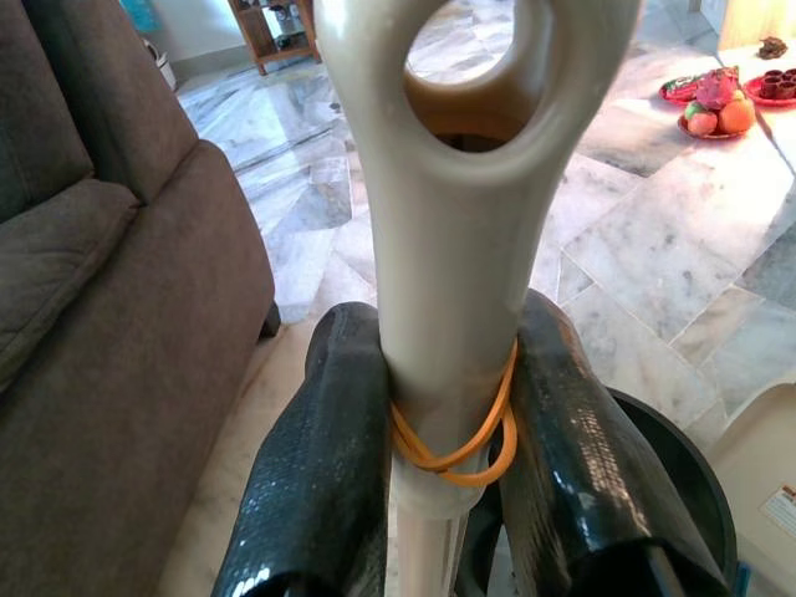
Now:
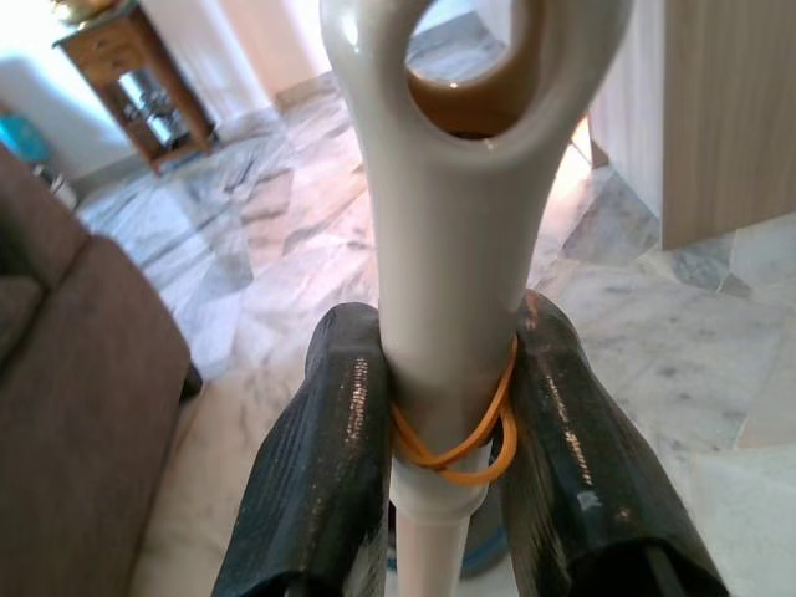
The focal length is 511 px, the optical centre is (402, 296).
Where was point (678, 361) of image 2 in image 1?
out of view
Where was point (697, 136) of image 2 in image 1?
out of view
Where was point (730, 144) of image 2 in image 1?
out of view
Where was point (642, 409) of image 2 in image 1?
out of view
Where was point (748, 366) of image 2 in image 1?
out of view
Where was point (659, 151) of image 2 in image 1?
out of view
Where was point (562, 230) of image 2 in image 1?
[744, 252]
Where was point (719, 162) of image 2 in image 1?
out of view
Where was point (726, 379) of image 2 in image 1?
out of view
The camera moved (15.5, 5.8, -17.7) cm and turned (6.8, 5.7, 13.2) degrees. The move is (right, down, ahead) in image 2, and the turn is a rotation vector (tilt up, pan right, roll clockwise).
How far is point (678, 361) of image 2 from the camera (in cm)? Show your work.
In image 1: out of view, so can't triangulate
Estimated depth ≈ 90.8 cm
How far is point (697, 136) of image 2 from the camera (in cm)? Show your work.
In image 1: out of view, so can't triangulate
Estimated depth ≈ 91.5 cm
